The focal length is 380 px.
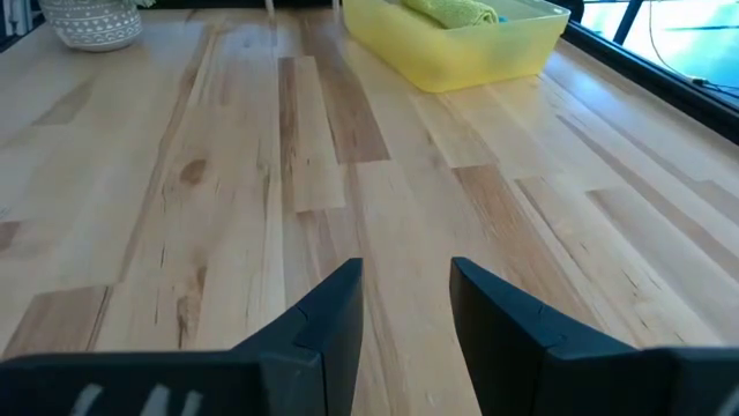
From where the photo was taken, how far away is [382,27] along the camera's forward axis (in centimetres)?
44.3

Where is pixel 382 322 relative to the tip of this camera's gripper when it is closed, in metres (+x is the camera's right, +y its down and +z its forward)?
(-0.005, 0.041, 0.088)

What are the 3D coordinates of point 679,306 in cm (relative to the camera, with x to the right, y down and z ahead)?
(17.5, 5.5, 21.1)

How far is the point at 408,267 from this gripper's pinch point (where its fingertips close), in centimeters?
11.8

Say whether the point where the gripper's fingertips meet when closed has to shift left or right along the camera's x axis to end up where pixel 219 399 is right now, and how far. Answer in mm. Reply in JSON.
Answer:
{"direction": "left", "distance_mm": 25}

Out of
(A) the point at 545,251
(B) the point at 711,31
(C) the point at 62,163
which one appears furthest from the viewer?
(B) the point at 711,31

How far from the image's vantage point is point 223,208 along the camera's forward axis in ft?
0.84

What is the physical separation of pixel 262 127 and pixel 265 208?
10.9 cm

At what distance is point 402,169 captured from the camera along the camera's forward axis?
29.7 cm

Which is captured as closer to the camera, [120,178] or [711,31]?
[120,178]

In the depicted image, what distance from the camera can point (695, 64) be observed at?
2.65 meters

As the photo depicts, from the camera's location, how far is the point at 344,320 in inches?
2.85

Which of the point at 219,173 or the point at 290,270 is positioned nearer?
the point at 290,270

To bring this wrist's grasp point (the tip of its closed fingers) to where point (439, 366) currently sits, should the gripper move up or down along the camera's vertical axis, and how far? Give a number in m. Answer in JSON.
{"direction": "down", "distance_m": 0.058}

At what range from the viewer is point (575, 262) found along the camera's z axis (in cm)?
23.2

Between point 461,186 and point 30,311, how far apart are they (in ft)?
0.89

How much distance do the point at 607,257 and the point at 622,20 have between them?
3591 mm

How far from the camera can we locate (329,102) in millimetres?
374

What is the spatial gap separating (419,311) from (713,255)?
0.653 ft

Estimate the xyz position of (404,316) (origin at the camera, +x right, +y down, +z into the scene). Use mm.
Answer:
(17, 57, 201)

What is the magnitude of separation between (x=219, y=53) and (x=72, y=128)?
0.19 meters

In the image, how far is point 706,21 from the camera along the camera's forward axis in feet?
10.86

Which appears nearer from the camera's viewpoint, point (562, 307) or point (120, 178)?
point (562, 307)

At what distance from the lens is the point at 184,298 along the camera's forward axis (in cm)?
20.4

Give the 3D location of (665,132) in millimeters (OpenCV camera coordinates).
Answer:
(279, -74, 353)

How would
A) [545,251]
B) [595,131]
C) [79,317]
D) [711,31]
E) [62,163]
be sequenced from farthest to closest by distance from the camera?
[711,31], [595,131], [62,163], [545,251], [79,317]

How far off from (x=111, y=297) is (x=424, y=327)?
0.17 meters
